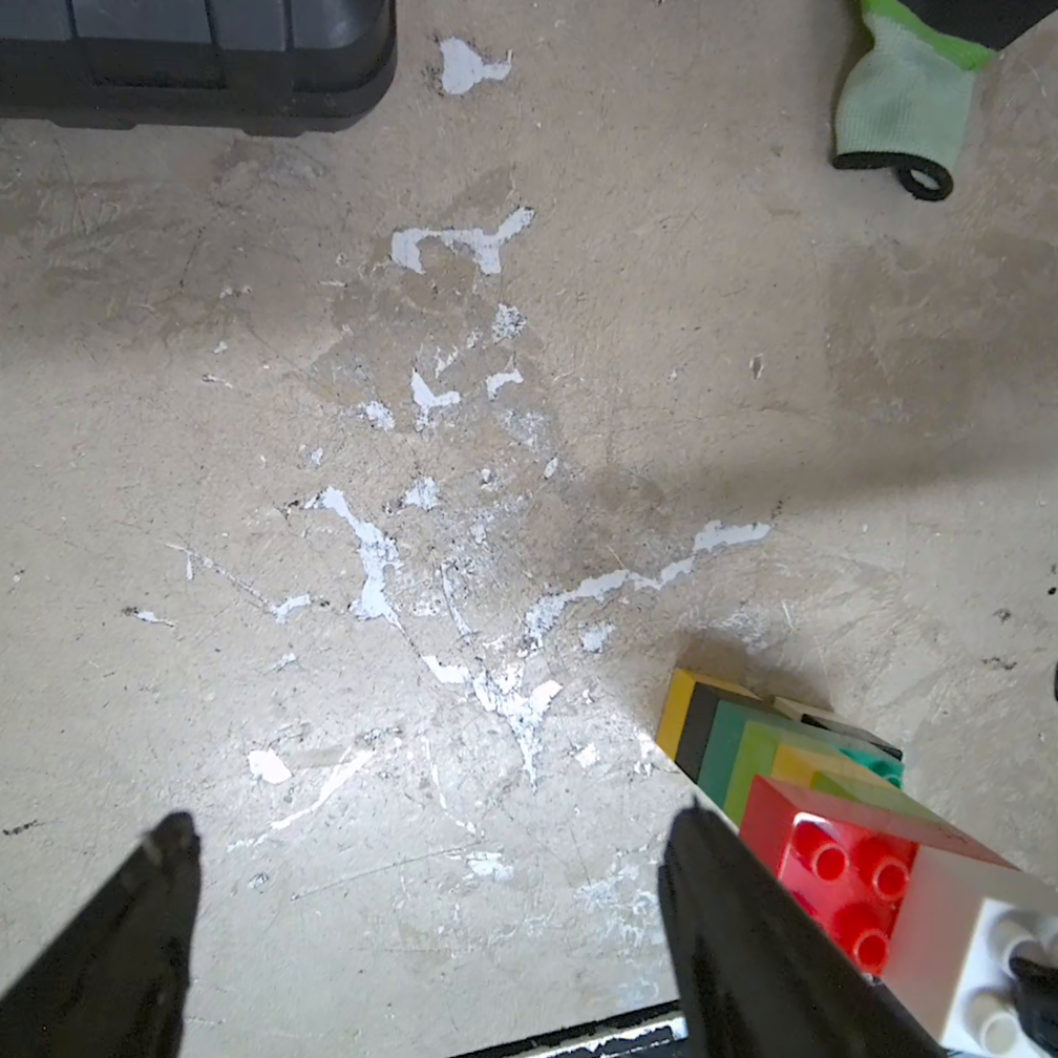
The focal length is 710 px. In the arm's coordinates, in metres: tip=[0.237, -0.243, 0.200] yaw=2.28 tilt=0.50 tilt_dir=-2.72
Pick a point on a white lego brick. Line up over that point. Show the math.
White lego brick: pixel (977, 914)
Going straight down, the gripper lands at: (377, 594)
Gap right in the picture ~ 0.119 m
Gap up in the picture ~ -0.041 m
Picture right, in the arm's axes = (cos(yaw), sin(yaw)) = (cos(2.28), sin(2.28)) = (-0.651, 0.759)
Picture up, in the arm's axes = (-sin(yaw), cos(yaw)) = (-0.759, -0.651)
Move = gap right * picture right + gap up * picture up = 0.119 * (-0.651, 0.759) + (-0.041) * (-0.759, -0.651) = (-0.046, 0.117) m
New position = tip + move = (0.237, -0.243) + (-0.046, 0.117) = (0.191, -0.126) m
Distance to move = sqrt((-0.046)**2 + 0.117**2) = 0.126 m
Lined up before the move (within 0.02 m)? 0.126 >= 0.02, so no
